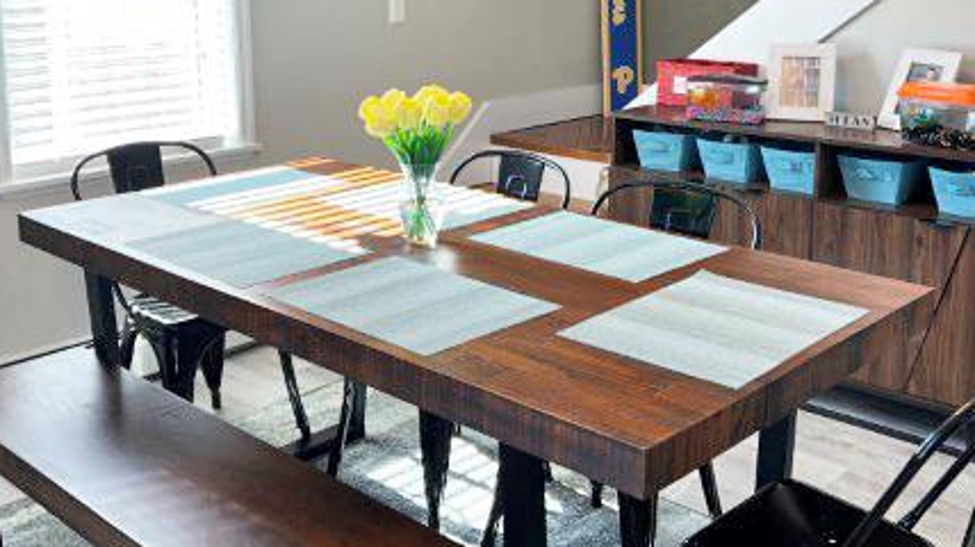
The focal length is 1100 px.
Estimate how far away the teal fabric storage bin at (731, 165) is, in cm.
341.6
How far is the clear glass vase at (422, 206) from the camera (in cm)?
231.6
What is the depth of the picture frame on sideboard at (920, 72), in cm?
327.7
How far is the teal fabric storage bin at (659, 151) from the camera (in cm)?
357.0
